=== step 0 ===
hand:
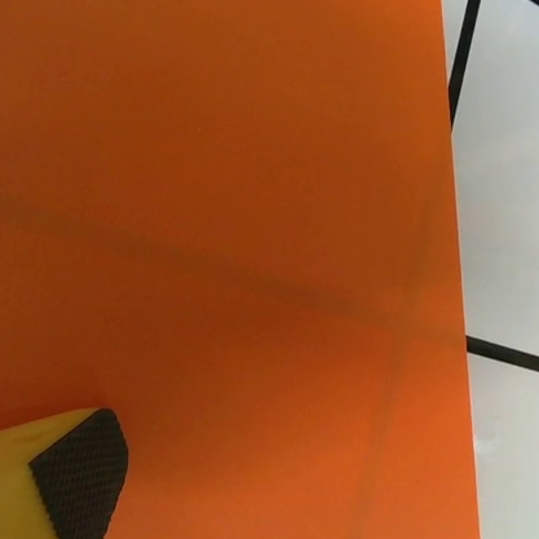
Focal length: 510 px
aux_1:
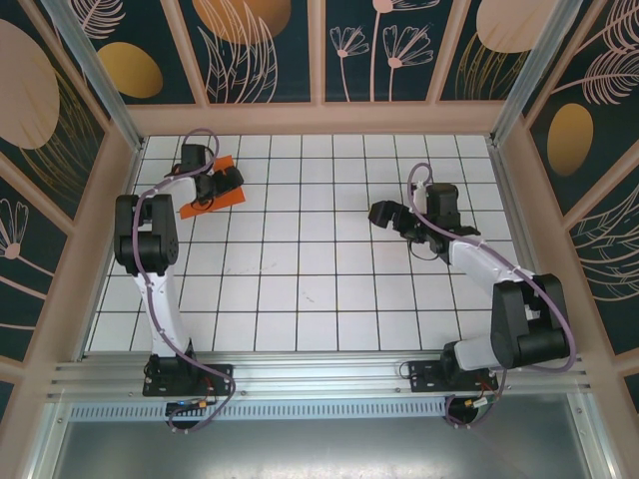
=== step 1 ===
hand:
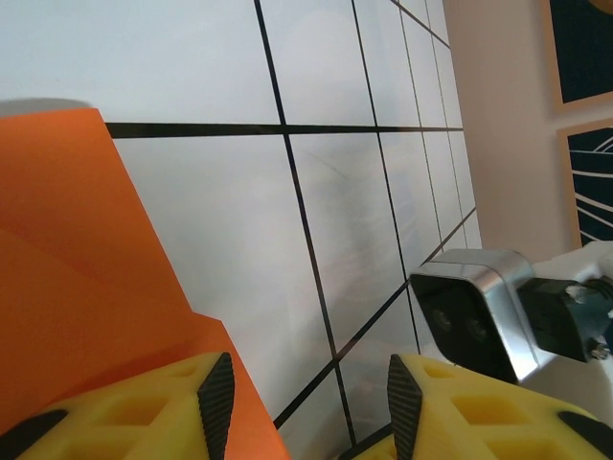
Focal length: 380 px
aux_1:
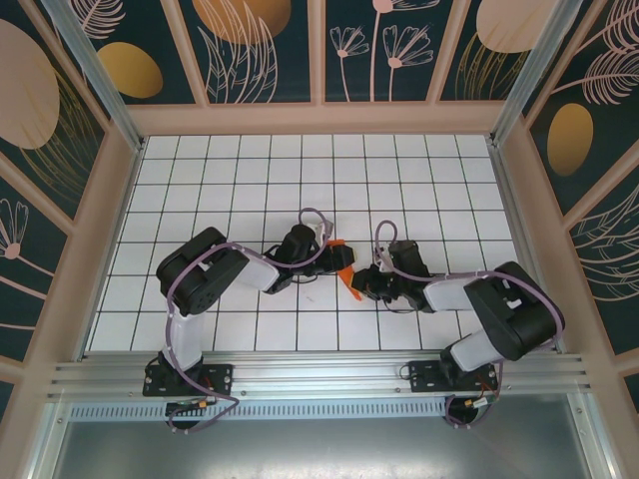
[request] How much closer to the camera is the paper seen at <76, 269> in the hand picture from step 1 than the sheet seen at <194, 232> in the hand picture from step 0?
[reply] 1.0 inches
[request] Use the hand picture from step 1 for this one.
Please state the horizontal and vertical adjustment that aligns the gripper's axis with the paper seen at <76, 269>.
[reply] left 1.9 inches and up 1.2 inches
